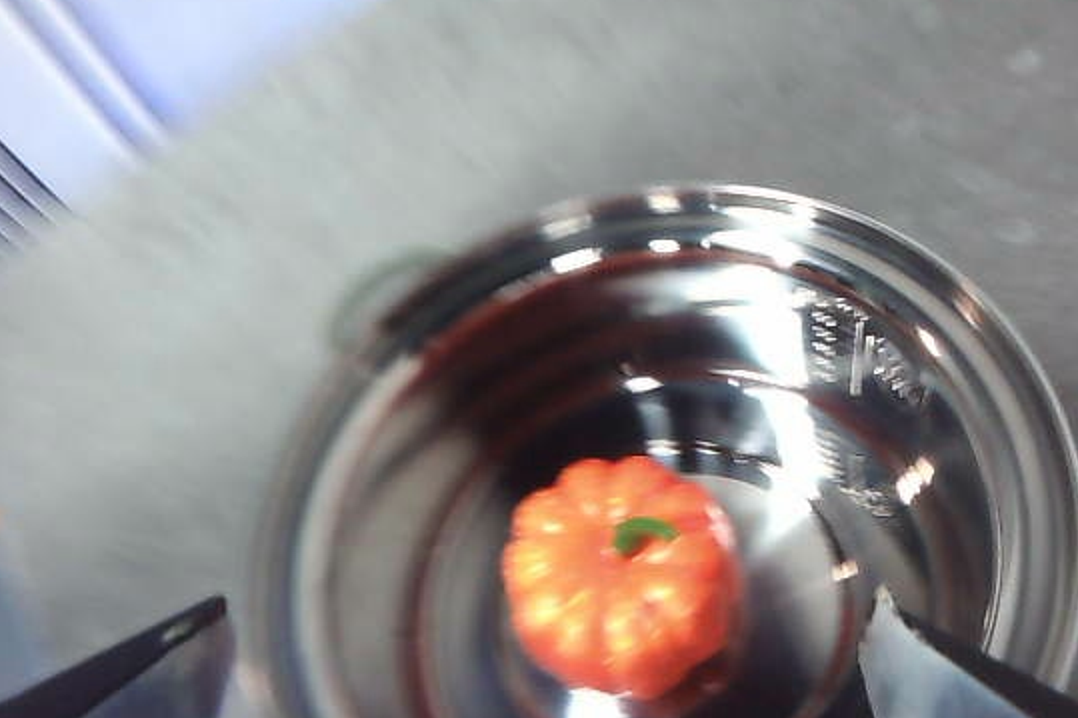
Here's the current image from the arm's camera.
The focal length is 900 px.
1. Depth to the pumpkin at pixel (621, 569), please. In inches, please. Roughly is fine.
Somewhere near 11 in.
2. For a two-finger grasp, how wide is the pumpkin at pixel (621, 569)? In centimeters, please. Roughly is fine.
Around 8 cm across.
